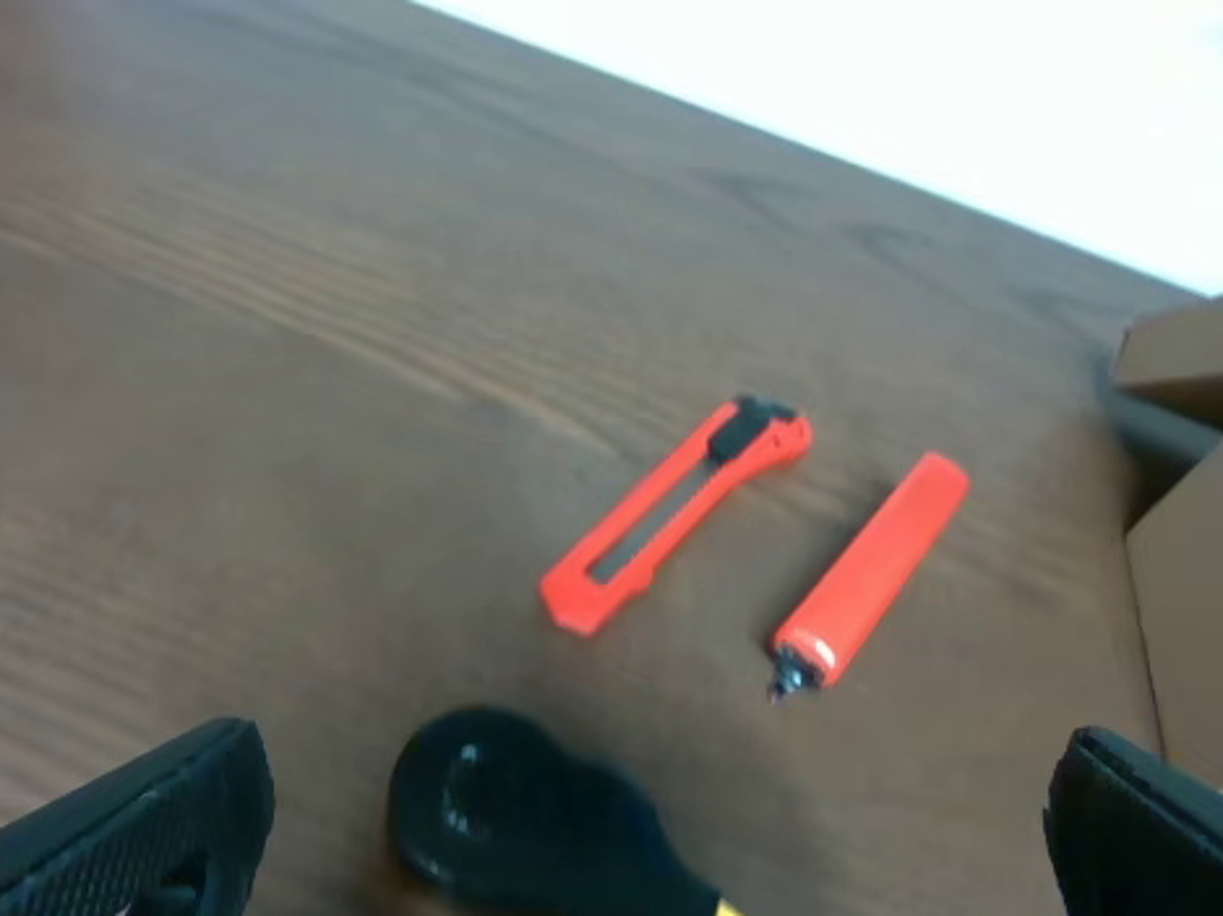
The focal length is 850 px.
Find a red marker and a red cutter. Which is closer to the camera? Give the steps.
Red marker: at (825, 630), depth ~ 25.4 cm
Red cutter: at (749, 439), depth ~ 32.6 cm
Compare the depths: 25.4 < 32.6
Closer to the camera: red marker
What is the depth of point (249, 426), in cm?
28.4
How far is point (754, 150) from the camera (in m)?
0.544
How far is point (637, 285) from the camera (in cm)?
40.3
